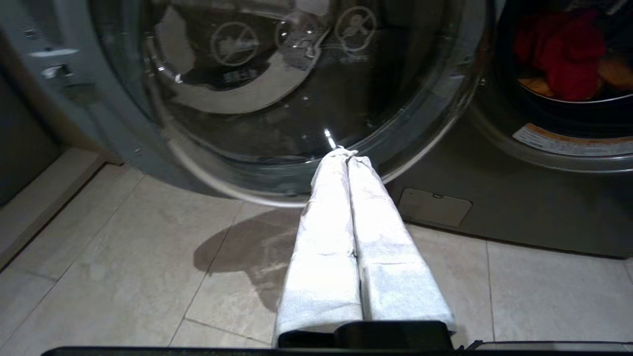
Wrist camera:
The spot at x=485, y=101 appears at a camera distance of 58.9 cm.
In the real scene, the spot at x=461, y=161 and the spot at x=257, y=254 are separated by 52.5 cm, point to point.
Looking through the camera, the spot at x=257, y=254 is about 81.5 cm away.
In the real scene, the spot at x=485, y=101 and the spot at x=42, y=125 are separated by 111.3 cm, point to point.
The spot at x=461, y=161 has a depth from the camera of 66.5 cm.
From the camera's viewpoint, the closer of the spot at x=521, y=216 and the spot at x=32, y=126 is the spot at x=521, y=216.
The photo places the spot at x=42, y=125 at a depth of 88.6 cm.
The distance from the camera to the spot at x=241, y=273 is 78.2 cm.
